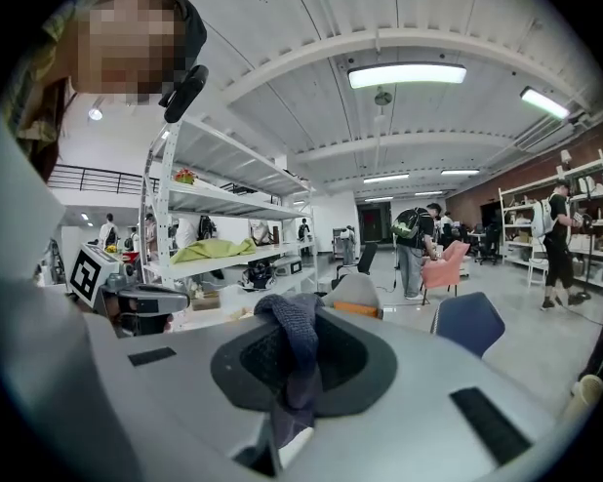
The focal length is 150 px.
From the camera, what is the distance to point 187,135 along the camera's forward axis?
0.718m

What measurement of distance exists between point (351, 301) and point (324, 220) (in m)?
5.172

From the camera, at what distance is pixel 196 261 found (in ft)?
2.718

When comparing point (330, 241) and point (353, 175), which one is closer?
point (353, 175)

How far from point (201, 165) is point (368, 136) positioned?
277.6 centimetres

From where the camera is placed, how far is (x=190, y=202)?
91.2 centimetres

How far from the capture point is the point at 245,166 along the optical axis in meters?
1.324

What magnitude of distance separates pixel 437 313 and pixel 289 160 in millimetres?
3054

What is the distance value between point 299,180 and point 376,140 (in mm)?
1802

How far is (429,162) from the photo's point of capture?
2.903m

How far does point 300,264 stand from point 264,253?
0.915 metres

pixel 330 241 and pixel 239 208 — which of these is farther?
pixel 330 241

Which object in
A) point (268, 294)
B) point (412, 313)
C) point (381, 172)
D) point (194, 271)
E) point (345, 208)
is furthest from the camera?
point (345, 208)

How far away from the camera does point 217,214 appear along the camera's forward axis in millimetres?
1421

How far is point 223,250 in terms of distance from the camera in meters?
1.013

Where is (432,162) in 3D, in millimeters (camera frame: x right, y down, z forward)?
(3528, -2112, 2867)

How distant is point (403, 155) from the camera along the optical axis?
2822 mm

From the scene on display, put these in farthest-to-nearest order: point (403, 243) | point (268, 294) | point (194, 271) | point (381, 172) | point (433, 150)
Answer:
point (381, 172), point (433, 150), point (403, 243), point (268, 294), point (194, 271)

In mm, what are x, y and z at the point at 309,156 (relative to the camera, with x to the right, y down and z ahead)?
(165, -1771, 2842)

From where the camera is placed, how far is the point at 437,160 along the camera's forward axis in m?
2.715

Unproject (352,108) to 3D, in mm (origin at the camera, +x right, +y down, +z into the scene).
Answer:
(732, -1929, 1642)

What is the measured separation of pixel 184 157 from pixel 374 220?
6262mm

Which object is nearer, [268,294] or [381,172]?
[268,294]
